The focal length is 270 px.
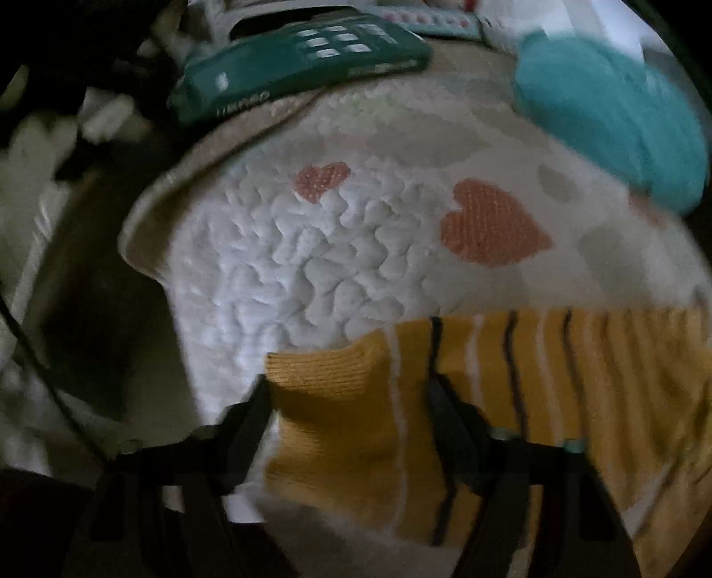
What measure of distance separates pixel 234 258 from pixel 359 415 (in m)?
0.129

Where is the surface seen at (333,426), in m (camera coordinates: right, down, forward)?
(-0.008, 0.050, 0.104)

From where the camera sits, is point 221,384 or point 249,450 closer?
point 249,450

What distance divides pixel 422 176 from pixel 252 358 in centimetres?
17.6

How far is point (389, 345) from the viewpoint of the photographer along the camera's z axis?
0.364ft

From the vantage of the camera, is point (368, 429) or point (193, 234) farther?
point (193, 234)

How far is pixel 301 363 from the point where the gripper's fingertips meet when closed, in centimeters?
3.3

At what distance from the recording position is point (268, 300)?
0.495ft

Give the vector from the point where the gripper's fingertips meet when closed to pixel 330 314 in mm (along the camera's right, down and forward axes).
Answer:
(-12, -31, 12)

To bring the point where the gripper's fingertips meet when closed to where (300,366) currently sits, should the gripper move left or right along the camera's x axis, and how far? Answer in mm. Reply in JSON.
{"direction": "left", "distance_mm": 22}

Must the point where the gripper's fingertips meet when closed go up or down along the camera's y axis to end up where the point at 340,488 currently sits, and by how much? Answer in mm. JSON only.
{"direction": "down", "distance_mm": 39}

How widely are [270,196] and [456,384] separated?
0.177 metres

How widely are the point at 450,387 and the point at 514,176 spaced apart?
0.210 metres

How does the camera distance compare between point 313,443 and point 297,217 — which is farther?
point 297,217

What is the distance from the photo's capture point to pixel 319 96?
26.4 centimetres

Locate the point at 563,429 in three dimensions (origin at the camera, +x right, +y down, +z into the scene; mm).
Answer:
(104, 62, 94)

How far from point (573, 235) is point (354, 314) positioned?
0.193 m

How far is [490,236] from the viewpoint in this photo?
0.161 m

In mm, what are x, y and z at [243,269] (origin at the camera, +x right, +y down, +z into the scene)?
(-69, -22, 164)

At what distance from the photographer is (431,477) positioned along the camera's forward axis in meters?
0.093

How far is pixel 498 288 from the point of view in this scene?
142mm

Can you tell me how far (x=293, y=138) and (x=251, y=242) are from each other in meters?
0.135

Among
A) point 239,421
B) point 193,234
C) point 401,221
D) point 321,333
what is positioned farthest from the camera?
point 193,234

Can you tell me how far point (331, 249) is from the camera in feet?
0.523

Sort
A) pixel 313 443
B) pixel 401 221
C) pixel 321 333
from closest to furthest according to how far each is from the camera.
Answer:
1. pixel 313 443
2. pixel 321 333
3. pixel 401 221

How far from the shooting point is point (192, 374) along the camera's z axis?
16.1 cm

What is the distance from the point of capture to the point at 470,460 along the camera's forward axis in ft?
0.226
